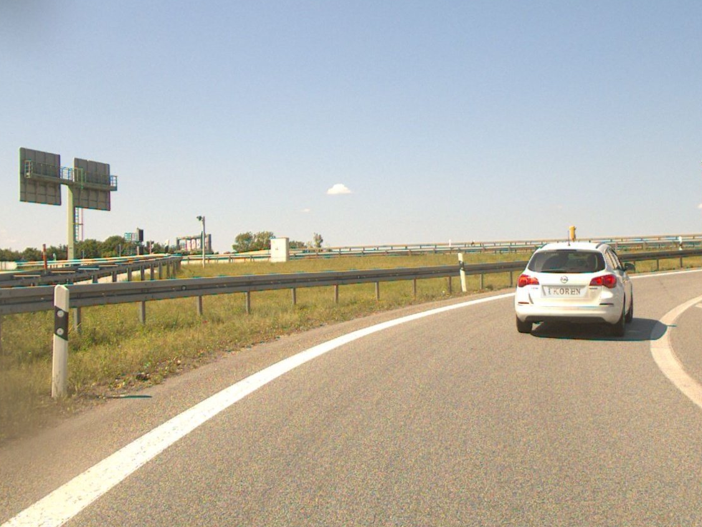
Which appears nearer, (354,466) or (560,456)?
(354,466)

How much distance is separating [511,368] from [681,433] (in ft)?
13.2

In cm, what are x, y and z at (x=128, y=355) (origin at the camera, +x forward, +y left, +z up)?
(1268, 279, -110)

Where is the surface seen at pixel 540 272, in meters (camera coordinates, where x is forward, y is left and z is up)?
(15.70, -2.97, -0.14)

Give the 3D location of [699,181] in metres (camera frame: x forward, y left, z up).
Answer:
(35.09, -12.25, 2.73)

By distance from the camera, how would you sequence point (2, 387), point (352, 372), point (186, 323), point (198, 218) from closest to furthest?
1. point (2, 387)
2. point (352, 372)
3. point (186, 323)
4. point (198, 218)

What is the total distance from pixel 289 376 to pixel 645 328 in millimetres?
8755

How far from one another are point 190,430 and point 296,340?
7.13 meters

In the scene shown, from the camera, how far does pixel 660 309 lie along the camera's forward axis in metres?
22.5

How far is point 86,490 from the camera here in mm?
6251

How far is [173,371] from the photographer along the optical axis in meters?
11.5

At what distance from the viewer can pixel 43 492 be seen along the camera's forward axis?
617 cm

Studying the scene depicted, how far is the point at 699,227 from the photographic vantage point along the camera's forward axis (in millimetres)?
35130

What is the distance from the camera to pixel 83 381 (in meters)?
9.53

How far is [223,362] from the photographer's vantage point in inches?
502

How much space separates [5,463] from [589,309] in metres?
10.4

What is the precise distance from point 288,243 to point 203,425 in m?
66.3

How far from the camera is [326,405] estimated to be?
377 inches

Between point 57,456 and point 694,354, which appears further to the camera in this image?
point 694,354

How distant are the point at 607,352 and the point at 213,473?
29.6 ft

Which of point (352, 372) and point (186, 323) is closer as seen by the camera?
point (352, 372)

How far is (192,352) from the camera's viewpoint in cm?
1311

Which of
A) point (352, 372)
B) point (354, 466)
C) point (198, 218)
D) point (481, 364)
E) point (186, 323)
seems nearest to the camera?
point (354, 466)
